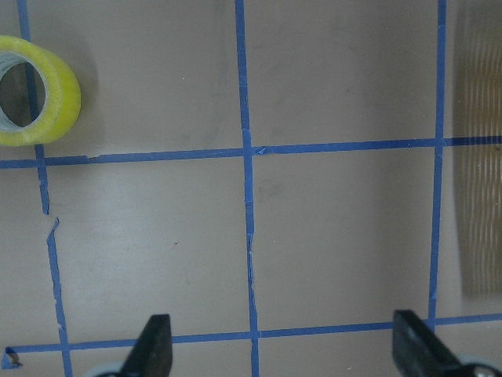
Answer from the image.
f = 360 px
Question: What's the depth to the tape? (Unit: millimeters)
Answer: 377

Question: For the fingers to point straight at the tape, how much horizontal and vertical travel is needed? (Unit: millimeters) Positive means right and down.
Answer: [-212, -112]

